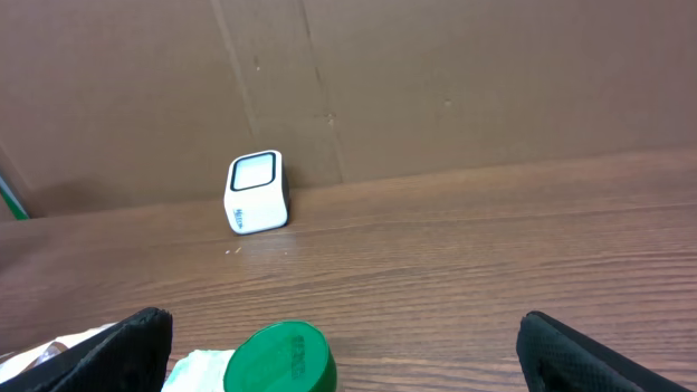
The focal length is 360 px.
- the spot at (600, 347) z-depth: 2.8 inches
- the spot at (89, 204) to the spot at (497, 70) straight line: 35.3 inches
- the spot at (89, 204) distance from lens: 32.7 inches
